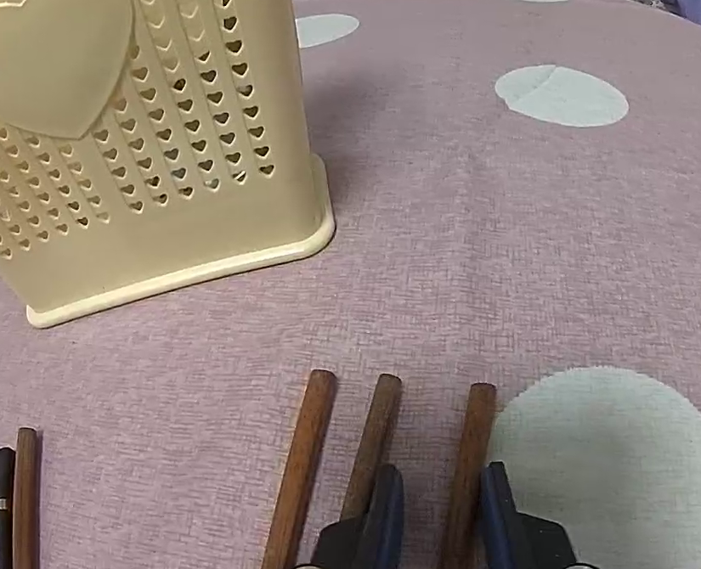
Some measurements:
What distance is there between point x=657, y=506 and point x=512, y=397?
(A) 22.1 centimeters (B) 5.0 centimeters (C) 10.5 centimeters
B
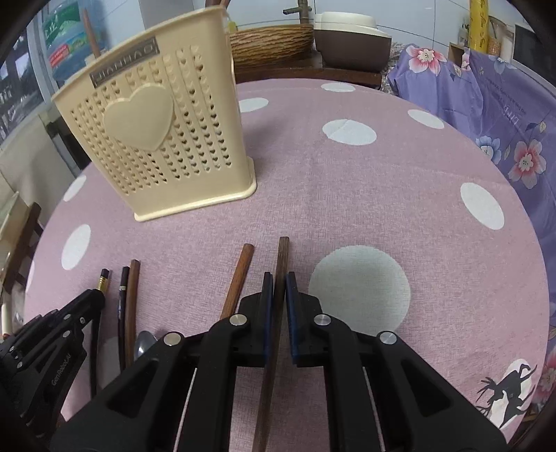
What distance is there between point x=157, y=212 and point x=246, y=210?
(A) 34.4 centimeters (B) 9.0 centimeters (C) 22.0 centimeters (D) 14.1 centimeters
B
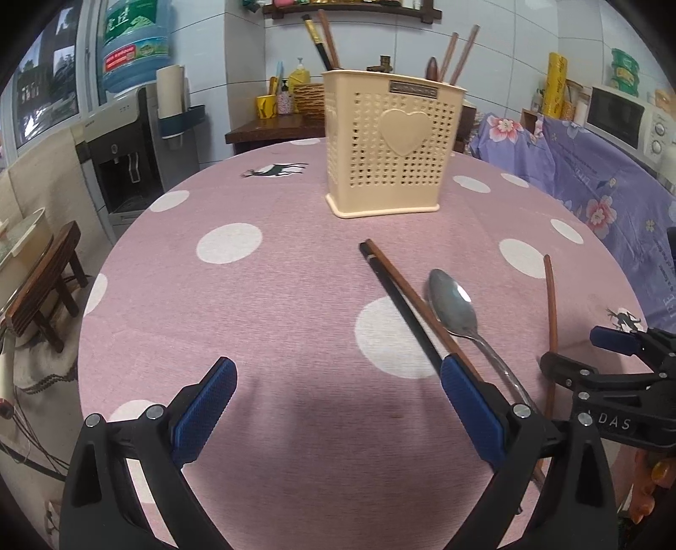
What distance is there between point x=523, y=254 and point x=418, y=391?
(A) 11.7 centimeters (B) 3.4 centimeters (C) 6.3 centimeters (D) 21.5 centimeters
D
